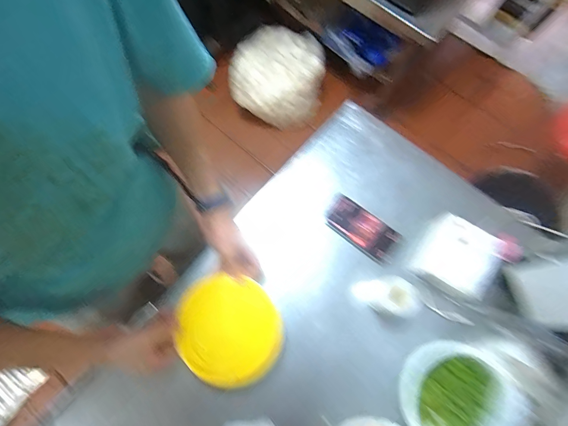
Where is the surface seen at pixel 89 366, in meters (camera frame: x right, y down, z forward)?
(-0.278, 0.220, 0.463)

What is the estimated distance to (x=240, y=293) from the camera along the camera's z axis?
21.97 inches

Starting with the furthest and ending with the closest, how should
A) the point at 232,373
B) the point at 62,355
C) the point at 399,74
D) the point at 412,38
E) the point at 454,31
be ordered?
1. the point at 454,31
2. the point at 399,74
3. the point at 412,38
4. the point at 232,373
5. the point at 62,355

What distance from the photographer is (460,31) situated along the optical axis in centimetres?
197.2

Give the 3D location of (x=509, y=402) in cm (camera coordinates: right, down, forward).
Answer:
(35.3, 29.9, 55.4)

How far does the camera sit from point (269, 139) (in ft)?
5.303

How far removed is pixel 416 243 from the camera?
2.101ft

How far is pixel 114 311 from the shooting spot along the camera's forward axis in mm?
599

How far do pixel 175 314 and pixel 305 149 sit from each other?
41.9 centimetres

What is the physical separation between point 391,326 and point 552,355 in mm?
249

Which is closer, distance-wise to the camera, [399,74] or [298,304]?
[298,304]

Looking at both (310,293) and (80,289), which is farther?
(310,293)

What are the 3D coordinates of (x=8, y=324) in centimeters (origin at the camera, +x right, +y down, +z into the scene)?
(-35.7, 14.4, 41.1)

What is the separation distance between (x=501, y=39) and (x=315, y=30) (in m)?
1.083

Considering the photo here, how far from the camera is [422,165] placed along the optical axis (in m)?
0.723

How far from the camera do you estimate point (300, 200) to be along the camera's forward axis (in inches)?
27.36

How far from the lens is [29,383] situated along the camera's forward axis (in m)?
1.274

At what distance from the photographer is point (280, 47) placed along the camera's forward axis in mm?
1482

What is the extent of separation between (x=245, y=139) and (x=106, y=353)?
1.261 m

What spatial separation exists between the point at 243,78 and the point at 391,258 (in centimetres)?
109.3

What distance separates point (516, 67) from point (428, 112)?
50.7 centimetres

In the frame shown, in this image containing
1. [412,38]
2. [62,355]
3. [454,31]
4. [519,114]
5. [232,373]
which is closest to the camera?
[62,355]
